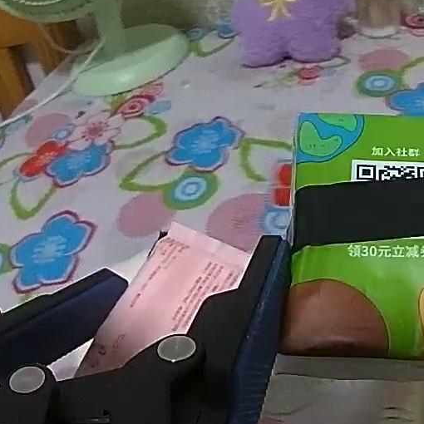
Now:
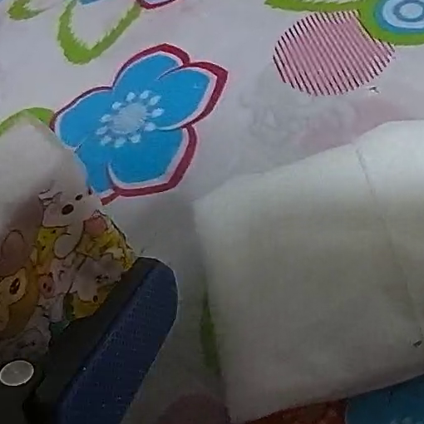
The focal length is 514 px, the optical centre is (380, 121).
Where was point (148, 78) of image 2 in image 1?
[59, 229]
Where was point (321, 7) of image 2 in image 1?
[146, 189]
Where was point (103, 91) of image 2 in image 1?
[36, 235]
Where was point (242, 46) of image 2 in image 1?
[104, 212]
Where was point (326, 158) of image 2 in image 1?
[119, 264]
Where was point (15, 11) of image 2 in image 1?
out of view
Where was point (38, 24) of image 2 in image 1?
out of view
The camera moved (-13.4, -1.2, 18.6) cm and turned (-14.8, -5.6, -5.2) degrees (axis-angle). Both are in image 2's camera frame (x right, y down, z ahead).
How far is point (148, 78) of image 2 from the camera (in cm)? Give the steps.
Same point in image 1: (59, 229)
Lens distortion: too large to triangulate
Depth ~ 22.2 cm
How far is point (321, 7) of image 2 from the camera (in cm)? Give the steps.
Same point in image 1: (146, 189)
Lens distortion: too large to triangulate
Depth ~ 24.6 cm
